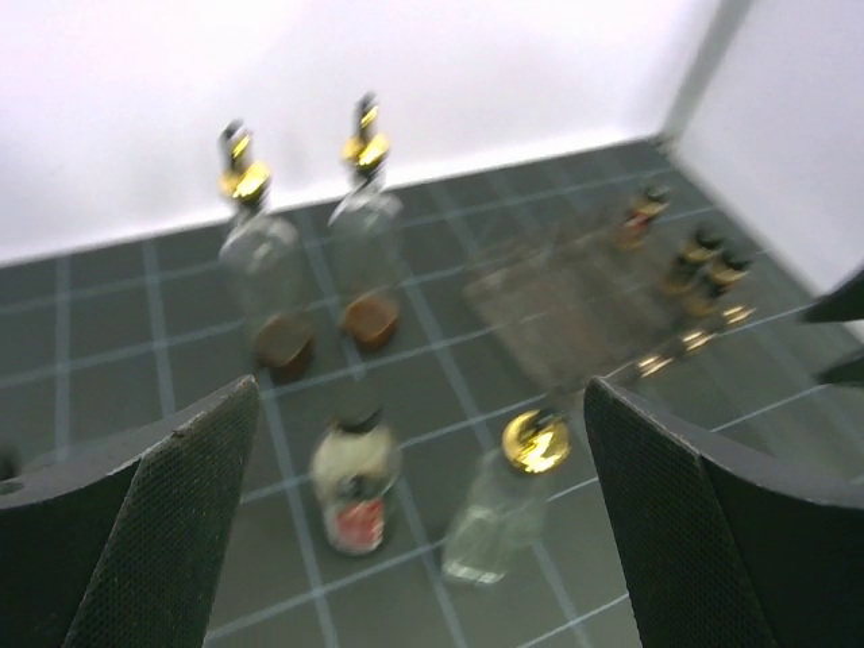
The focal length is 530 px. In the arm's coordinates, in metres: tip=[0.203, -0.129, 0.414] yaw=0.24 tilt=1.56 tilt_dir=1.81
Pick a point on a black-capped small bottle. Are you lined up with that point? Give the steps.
Black-capped small bottle: at (355, 459)
Spot straight below the gripper: (390, 635)
Error right in the picture ≈ -0.030 m
Error up in the picture ≈ 0.075 m
Picture right, in the arm's axes = (cos(yaw), sin(yaw)) = (cos(0.24), sin(0.24)) = (0.971, 0.238)
Picture up, in the arm's axes = (-sin(yaw), cos(yaw)) = (-0.238, 0.971)
Move = error right × picture right + error up × picture up = -0.030 × (0.971, 0.238) + 0.075 × (-0.238, 0.971) = (-0.047, 0.066) m
Target = tip + move = (0.203, -0.129) + (-0.047, 0.066) = (0.156, -0.063) m
Length of the move = √((-0.047)² + 0.066²) = 0.081 m
Lined up (within 0.02 m)? 0.081 ≥ 0.02, so no
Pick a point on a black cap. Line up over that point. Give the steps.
Black cap: at (358, 408)
Spot straight below the gripper: (390, 635)
Error right in the picture ≈ -0.027 m
Error up in the picture ≈ 0.081 m
Picture right, in the arm's axes = (cos(yaw), sin(yaw)) = (cos(0.24), sin(0.24)) = (0.971, 0.238)
Picture up, in the arm's axes = (-sin(yaw), cos(yaw)) = (-0.238, 0.971)
Move = error right × picture right + error up × picture up = -0.027 × (0.971, 0.238) + 0.081 × (-0.238, 0.971) = (-0.045, 0.072) m
Target = tip + move = (0.203, -0.129) + (-0.045, 0.072) = (0.158, -0.057) m
Length of the move = √((-0.045)² + 0.072²) = 0.085 m
Lined up to begin with (within 0.02 m)? 0.085 ≥ 0.02, so no
